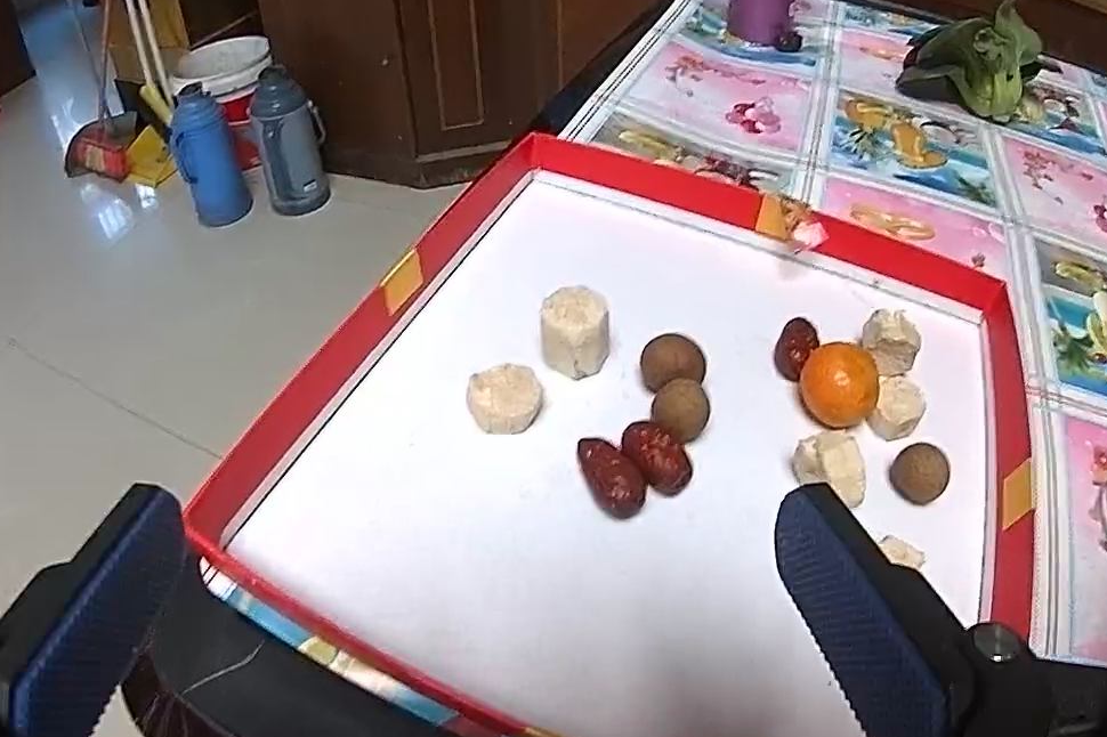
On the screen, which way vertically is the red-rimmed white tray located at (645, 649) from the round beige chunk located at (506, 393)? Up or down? down
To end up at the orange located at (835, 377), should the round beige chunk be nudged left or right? right
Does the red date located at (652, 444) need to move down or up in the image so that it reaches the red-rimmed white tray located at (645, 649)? down
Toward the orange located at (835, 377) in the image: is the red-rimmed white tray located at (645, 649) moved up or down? up
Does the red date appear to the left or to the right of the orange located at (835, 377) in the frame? left
